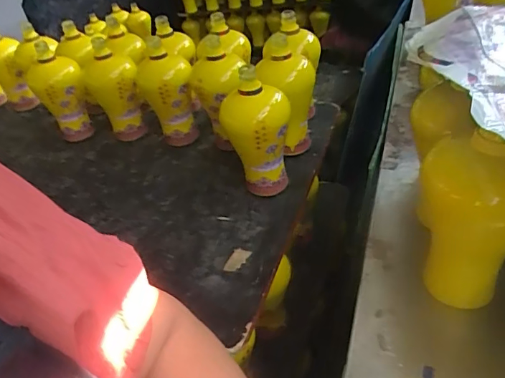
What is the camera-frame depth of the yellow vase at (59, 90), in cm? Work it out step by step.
Edges: (34, 45), (93, 132)
True size parallel to the image plane ≈ 21.2 cm
Size in the image = √((93 − 34)² + (132 − 45)²) = 105 px
Focal length ≈ 460 px
Depth = focal length × true size / size in the image = 460 × 21.2 / 105 = 92.9 cm
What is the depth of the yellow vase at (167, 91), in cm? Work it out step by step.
Edges: (158, 37), (170, 145)
True size parallel to the image plane ≈ 20.4 cm
Size in the image = √((170 − 158)² + (145 − 37)²) = 109 px
Depth = focal length × true size / size in the image = 460 × 20.4 / 109 = 86.1 cm
